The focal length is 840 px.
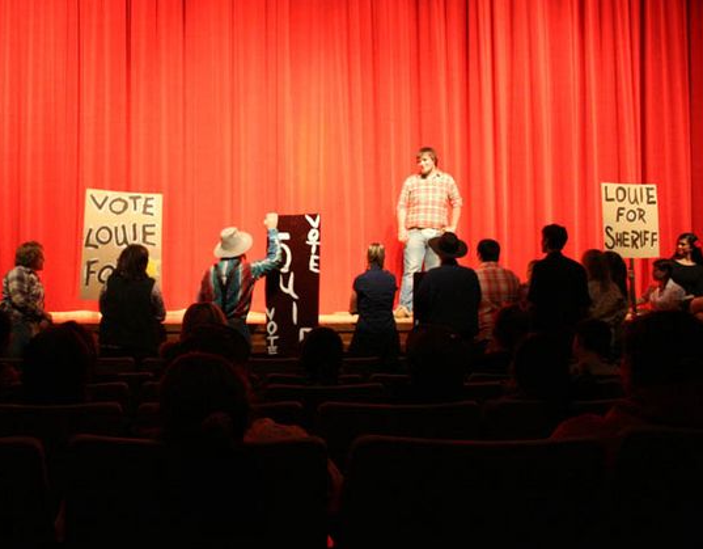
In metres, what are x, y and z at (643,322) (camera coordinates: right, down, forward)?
(0.70, 0.12, 2.02)

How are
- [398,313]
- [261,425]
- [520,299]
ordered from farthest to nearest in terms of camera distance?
1. [398,313]
2. [520,299]
3. [261,425]

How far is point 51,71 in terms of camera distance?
883 centimetres

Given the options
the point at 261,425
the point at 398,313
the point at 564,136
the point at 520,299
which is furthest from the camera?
the point at 564,136

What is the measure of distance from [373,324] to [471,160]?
14.2 ft

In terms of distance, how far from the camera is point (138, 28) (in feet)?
29.7

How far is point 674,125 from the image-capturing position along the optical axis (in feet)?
34.0

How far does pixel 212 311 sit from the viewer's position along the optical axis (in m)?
4.15

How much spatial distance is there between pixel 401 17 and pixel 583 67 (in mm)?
2332

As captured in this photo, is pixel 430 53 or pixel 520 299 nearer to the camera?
pixel 520 299

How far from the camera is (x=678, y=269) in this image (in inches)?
286

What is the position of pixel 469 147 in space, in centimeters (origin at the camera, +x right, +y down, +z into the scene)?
(139, -150, 996)

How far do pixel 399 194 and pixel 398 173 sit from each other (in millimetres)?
299

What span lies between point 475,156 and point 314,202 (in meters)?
2.02

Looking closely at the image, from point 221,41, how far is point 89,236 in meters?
3.53

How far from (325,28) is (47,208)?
11.9ft

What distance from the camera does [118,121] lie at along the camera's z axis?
29.7ft

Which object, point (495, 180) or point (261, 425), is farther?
point (495, 180)

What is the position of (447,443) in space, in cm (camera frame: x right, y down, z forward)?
(19, 34, 167)

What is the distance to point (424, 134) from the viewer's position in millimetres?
9758

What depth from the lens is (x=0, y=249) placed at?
871 centimetres

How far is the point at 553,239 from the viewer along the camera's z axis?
5137 mm

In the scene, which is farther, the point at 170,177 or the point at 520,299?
the point at 170,177
